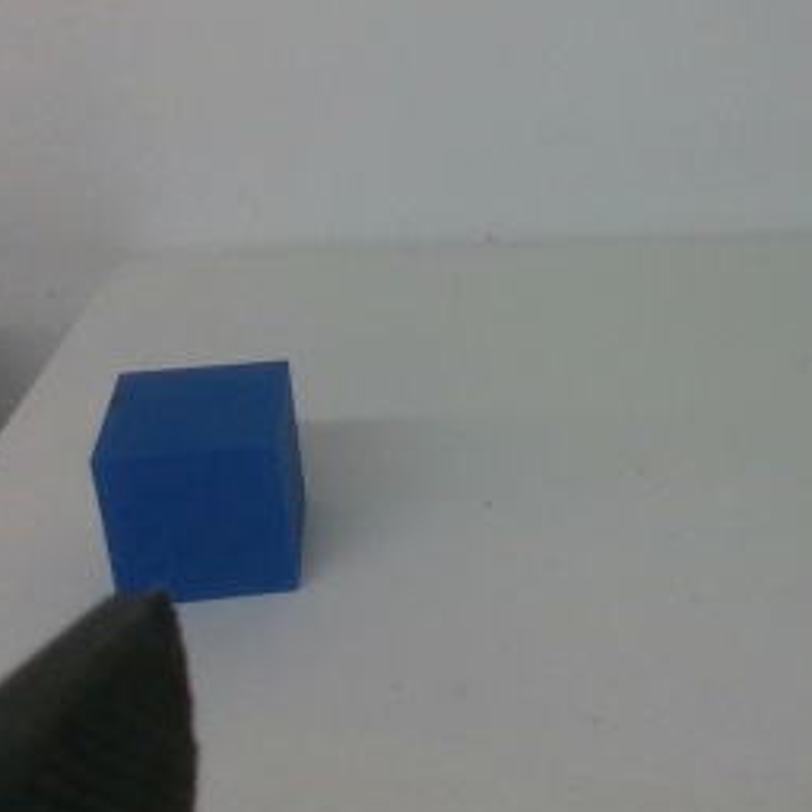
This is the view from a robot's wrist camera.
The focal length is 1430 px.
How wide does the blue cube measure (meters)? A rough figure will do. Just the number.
0.05
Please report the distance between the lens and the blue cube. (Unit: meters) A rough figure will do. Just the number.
0.40
